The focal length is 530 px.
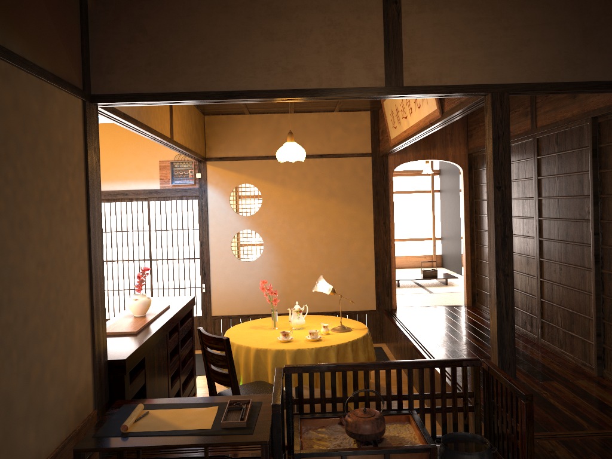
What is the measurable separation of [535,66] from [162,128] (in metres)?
3.01

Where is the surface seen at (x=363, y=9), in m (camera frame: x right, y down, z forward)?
(0.32, -1.15, 2.99)

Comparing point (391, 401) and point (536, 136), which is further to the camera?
point (536, 136)

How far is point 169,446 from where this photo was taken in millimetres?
2381

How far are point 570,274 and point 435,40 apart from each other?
8.49 feet

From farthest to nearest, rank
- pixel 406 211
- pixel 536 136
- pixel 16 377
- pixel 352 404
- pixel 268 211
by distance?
pixel 406 211
pixel 268 211
pixel 536 136
pixel 352 404
pixel 16 377

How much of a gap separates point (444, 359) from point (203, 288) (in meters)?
4.39

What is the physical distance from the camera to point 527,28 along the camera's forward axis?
9.88ft

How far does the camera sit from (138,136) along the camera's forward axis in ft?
22.4

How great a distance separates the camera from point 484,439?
2687 millimetres

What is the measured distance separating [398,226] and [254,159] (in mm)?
9223

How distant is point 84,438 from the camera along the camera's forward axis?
248 cm

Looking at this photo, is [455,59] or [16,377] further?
[455,59]

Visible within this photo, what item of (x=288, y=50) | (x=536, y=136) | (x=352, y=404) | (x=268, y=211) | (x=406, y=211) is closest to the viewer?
(x=288, y=50)

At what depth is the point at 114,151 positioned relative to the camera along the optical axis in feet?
22.4

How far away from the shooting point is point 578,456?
9.35 feet

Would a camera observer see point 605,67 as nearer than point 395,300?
Yes

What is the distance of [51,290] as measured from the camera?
2.43 meters

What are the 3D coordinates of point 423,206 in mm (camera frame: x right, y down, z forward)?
(3425, -224, 15451)

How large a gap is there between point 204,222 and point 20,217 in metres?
4.67

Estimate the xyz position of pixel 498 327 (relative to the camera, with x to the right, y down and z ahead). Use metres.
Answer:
(1.10, 0.65, 3.02)

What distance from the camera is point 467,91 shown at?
3.00 metres

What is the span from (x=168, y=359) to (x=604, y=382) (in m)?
3.33
